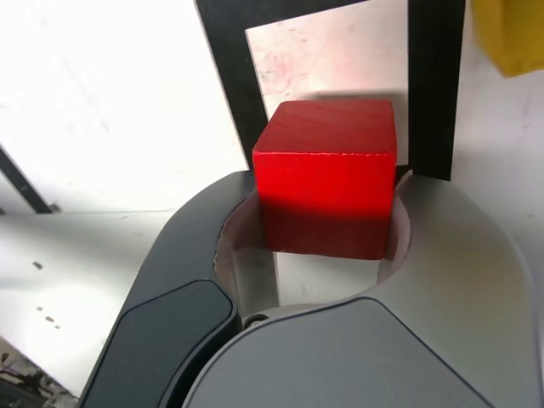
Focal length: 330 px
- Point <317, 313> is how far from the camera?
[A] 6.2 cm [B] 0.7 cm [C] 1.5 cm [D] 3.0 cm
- [A]
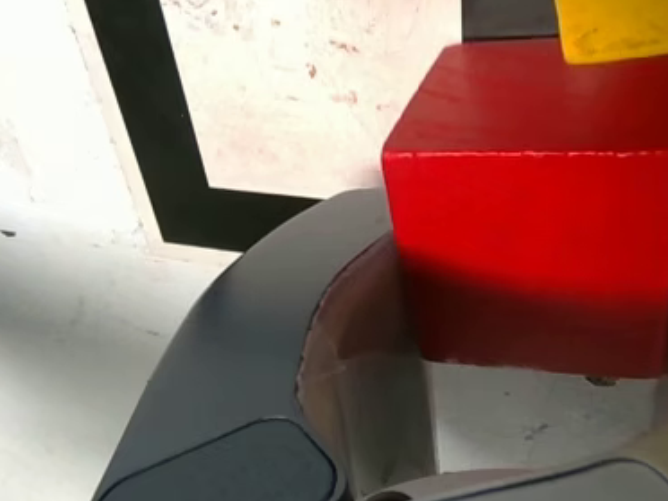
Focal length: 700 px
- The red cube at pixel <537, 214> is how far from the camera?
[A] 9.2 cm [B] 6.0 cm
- [A]
